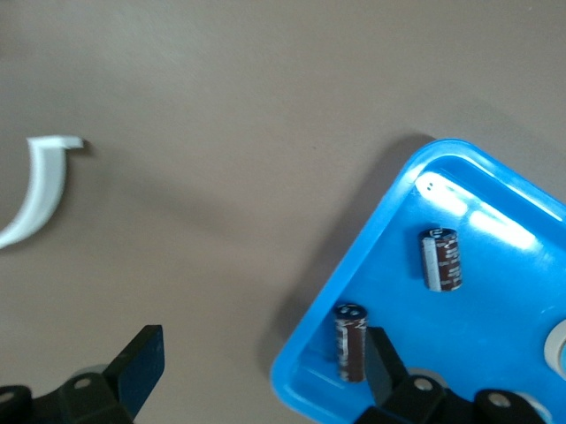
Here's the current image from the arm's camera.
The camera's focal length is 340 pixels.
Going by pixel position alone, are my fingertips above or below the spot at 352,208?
Below

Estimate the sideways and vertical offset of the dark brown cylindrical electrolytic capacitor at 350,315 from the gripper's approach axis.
Right: 6.5 cm, then down: 3.3 cm

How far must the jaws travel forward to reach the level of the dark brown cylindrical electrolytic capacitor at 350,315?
12.2 cm

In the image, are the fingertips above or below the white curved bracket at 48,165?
Below

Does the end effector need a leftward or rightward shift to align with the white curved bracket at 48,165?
Left

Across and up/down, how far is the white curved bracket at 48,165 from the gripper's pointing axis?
Left: 17.6 cm, then up: 9.2 cm

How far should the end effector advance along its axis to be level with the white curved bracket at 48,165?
11.0 cm

